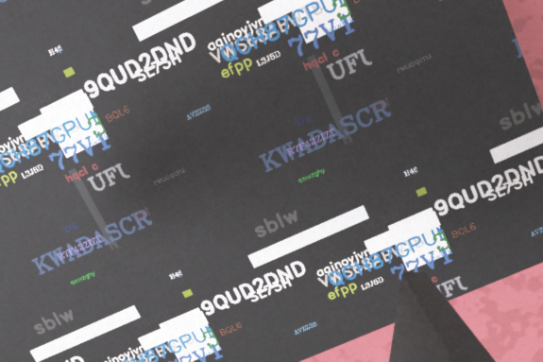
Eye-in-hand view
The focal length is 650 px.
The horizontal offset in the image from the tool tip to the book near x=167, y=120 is 0.5 centimeters left.
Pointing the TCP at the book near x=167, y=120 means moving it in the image up.
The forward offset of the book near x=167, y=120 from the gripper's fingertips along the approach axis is 3.9 centimeters.
